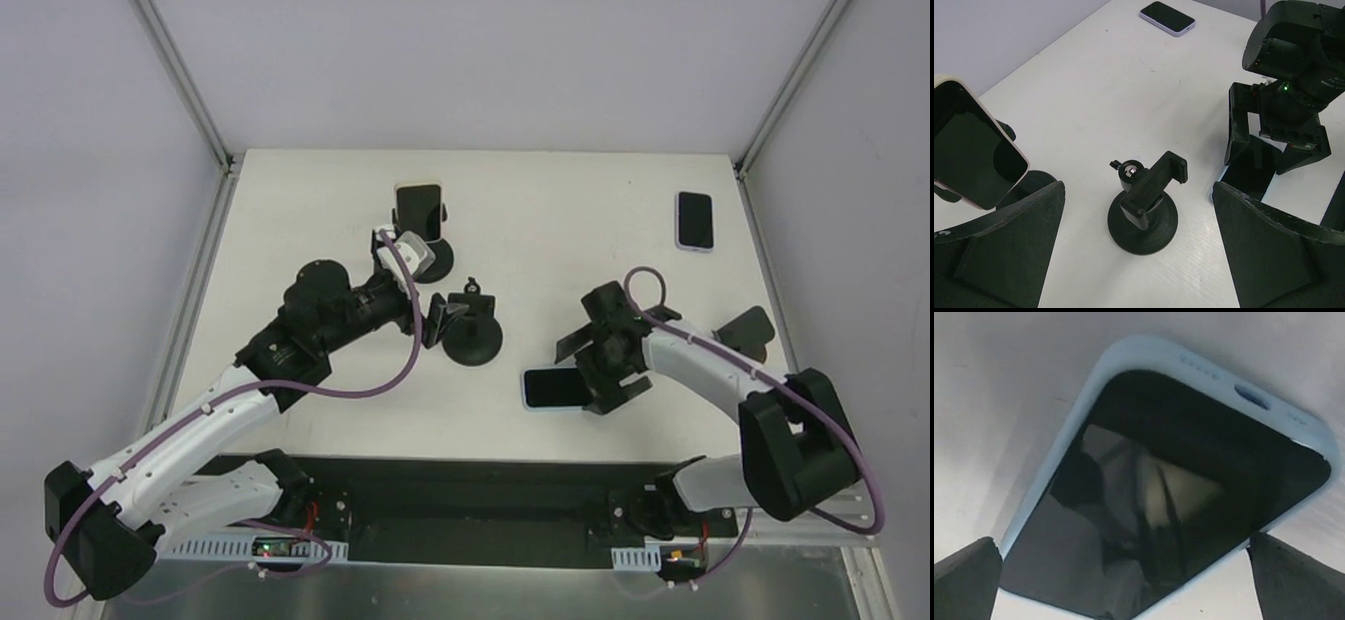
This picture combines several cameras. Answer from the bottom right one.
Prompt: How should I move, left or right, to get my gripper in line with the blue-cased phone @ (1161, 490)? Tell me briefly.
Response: With the gripper as reference, the blue-cased phone @ (1161, 490) sits to the right.

